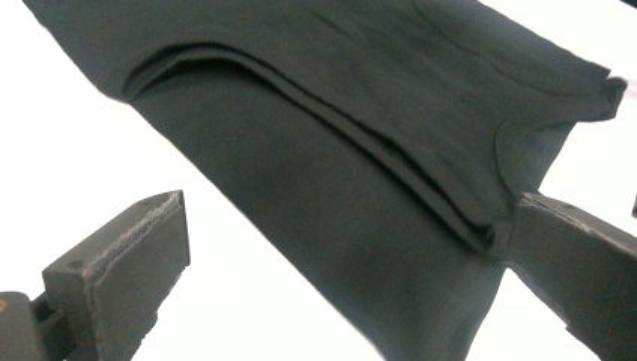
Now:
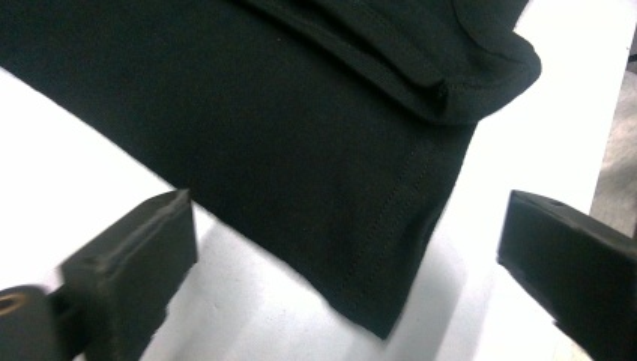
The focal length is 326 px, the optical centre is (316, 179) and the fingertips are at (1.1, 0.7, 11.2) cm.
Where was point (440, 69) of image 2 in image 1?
[486, 211]
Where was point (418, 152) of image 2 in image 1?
[467, 272]
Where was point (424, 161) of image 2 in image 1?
[471, 280]
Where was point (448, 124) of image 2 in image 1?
[491, 256]
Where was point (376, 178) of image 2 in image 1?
[436, 286]
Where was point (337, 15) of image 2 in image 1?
[415, 160]
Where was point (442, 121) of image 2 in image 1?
[488, 253]
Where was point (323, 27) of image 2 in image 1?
[403, 165]
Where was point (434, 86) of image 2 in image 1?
[484, 226]
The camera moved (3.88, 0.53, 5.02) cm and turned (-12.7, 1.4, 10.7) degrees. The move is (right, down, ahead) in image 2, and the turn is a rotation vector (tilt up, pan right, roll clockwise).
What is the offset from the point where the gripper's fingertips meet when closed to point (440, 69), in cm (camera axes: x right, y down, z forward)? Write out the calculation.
Match in image 1: (486, 211)
Lens distortion: small
With the camera's turn undone = (486, 211) rotated by (12.7, -1.4, -10.7) degrees = (474, 107)
Shift in y = 107 − 69 = 38 px
Pixels from centre = 107 − 179 = -72 px
Depth = (focal length × move down − pixels from centre × move ahead) / shift = (326 × 0.53 − (-72) × 5.02) / 38 = (172.78 − (-361.44)) / 38 = 534.22 / 38 = 14.1 cm
Right of the camera = (x − centre x) × depth / focal length = (440 − 316) × 14.1 / 326 = 5.4 cm
Down from the camera = (y − centre y) × depth / focal length = (69 − 179) × 14.1 / 326 = -4.8 cm
From the fingertips = (right, down, depth) − fingertips = (5.4, -4.8, 14.1) − (1.1, 0.7, 11.2) = (4.3, -5.5, 2.9) cm
Between the fingers? no
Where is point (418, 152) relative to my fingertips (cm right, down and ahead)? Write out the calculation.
Match in image 1: (467, 272)
Lens distortion: small
With the camera's turn undone = (467, 272) rotated by (12.7, -1.4, -10.7) degrees = (461, 170)
Shift in x = 461 − 418 = 43 px
Pixels from centre = 461 − 316 = 145 px
Depth = (focal length × move right − pixels from centre × move ahead) / shift = (326 × 3.88 − 145 × 5.02) / 43 = (1264.88 − 727.9) / 43 = 536.98 / 43 = 12.5 cm
Right of the camera = (x − centre x) × depth / focal length = (418 − 316) × 12.5 / 326 = 3.9 cm
Down from the camera = (y − centre y) × depth / focal length = (152 − 179) × 12.5 / 326 = -1.0 cm
From the fingertips = (right, down, depth) − fingertips = (3.9, -1.0, 12.5) − (1.1, 0.7, 11.2) = (2.8, -1.7, 1.3) cm
Between the fingers? no
